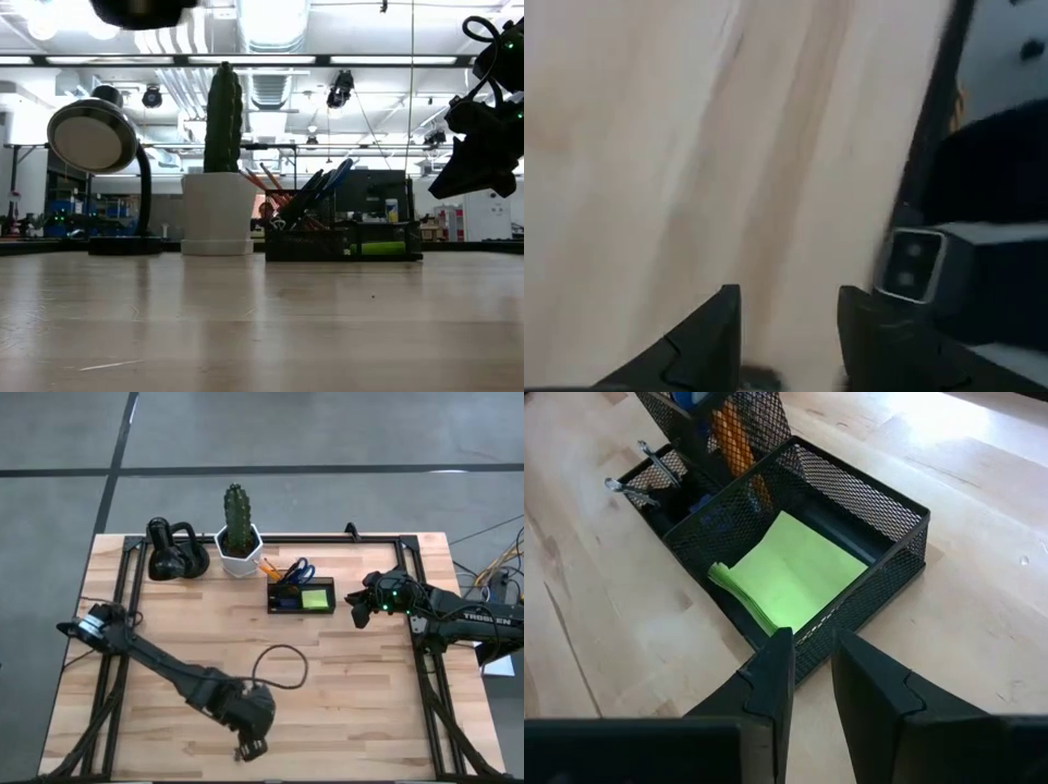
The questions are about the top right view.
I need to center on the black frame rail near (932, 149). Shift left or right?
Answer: right
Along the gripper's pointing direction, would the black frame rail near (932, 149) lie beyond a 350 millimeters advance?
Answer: nope
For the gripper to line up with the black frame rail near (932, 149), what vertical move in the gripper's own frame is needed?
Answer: 9 millimeters up
